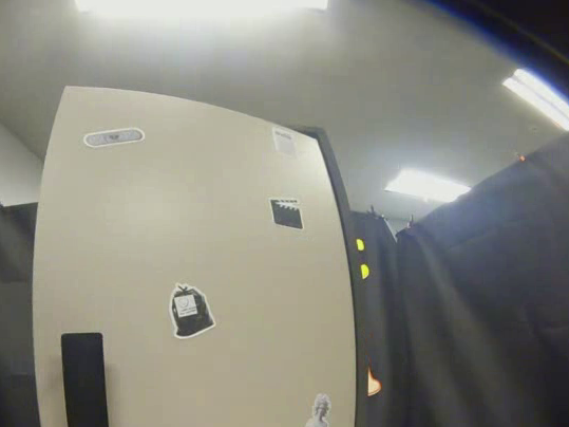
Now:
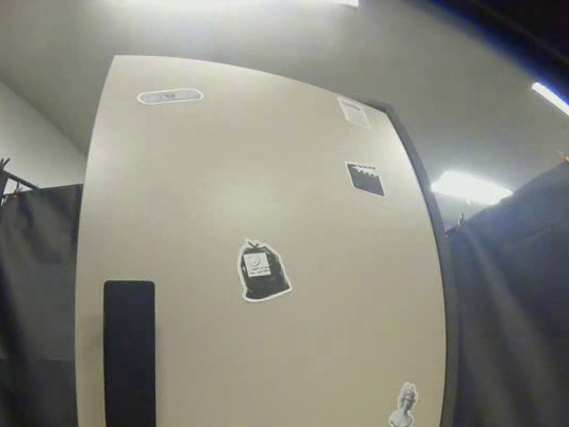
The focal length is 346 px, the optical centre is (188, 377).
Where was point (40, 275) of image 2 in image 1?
[4, 293]
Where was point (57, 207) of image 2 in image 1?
[19, 225]
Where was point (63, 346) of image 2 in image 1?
[29, 361]
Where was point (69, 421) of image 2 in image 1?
out of view
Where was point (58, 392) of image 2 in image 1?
[27, 405]
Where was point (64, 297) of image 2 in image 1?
[28, 314]
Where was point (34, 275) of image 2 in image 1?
out of view
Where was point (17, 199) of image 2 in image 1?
out of view
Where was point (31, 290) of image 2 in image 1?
out of view
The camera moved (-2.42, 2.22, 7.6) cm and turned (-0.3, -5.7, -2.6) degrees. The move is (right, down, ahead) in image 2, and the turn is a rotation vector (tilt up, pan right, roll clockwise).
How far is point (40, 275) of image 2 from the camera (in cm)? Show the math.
In image 1: (4, 293)
Lens distortion: too large to triangulate
Depth ≈ 99.3 cm
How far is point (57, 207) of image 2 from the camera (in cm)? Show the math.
In image 1: (19, 225)
Lens distortion: too large to triangulate
Depth ≈ 109.2 cm
